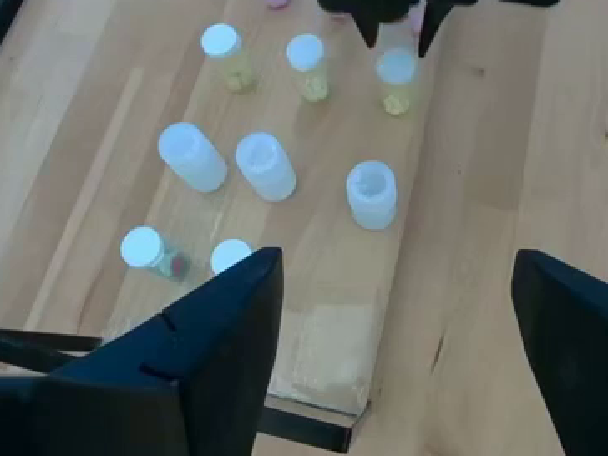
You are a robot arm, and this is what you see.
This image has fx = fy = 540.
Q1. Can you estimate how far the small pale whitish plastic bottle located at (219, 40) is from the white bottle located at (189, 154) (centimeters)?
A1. around 9.1 centimeters

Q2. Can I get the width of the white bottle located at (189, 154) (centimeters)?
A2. around 3.3 centimeters

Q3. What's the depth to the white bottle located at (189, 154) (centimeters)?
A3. around 37.1 centimeters

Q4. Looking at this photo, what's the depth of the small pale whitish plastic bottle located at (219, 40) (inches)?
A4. around 15.7 inches

